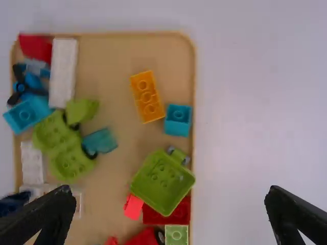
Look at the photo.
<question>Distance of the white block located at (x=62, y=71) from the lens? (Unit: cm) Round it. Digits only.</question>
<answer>28</answer>
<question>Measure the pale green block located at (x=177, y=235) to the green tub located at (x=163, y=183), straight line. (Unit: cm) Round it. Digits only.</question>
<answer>9</answer>
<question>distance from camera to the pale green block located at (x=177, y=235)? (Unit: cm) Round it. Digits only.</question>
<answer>28</answer>
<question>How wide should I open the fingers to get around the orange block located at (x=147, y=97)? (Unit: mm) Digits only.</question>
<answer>34</answer>
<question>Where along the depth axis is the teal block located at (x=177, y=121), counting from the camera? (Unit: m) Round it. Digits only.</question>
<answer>0.26</answer>
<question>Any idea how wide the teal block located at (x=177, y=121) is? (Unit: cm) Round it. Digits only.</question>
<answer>3</answer>
